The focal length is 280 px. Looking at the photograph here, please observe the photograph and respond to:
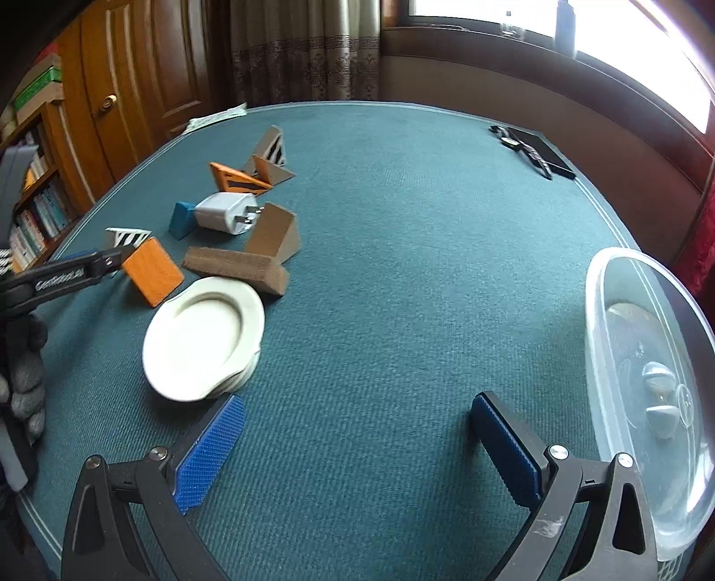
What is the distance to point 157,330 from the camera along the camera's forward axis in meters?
0.11

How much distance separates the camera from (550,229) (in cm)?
18.8

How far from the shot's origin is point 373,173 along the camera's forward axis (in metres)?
0.23

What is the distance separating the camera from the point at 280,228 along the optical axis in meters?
0.15

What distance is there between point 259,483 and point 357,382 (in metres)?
0.06

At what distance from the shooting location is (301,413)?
11.1 cm

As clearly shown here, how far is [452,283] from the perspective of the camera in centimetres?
15.1

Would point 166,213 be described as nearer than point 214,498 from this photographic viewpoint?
No

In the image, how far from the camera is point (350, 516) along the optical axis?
0.09 meters

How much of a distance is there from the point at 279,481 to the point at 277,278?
9.7 cm

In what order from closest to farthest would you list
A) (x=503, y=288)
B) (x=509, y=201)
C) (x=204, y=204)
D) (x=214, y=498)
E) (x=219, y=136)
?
(x=214, y=498) < (x=503, y=288) < (x=204, y=204) < (x=509, y=201) < (x=219, y=136)

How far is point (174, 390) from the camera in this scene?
92 millimetres

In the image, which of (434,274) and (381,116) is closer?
(434,274)

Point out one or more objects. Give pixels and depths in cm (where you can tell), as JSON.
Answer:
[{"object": "clear plastic tub", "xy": [648, 402]}, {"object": "brown wedge", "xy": [241, 266], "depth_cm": 12.6}]

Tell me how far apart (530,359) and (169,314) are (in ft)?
0.61

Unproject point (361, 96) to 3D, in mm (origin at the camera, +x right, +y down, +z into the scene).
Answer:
(9, -731, 714)

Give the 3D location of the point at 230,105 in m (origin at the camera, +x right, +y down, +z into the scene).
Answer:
(-0.575, -0.932, 0.870)

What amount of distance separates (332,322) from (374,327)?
0.82 inches
